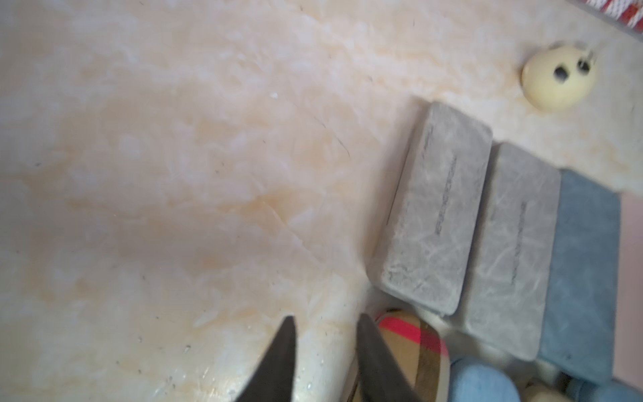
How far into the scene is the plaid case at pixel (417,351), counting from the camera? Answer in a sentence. The depth is 14.6 centimeters.
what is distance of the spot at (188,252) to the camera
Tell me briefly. Approximately 17.0 centimeters.
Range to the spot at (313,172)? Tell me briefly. Roughly 20.0 centimeters from the viewpoint.
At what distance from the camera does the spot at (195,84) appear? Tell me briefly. Approximately 19.8 centimeters.
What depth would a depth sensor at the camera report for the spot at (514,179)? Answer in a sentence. It's 19.3 centimeters away.
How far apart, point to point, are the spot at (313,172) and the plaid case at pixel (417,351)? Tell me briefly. roughly 14.4 centimeters
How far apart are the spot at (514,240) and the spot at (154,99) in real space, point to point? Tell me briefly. Close to 31.6 centimeters.
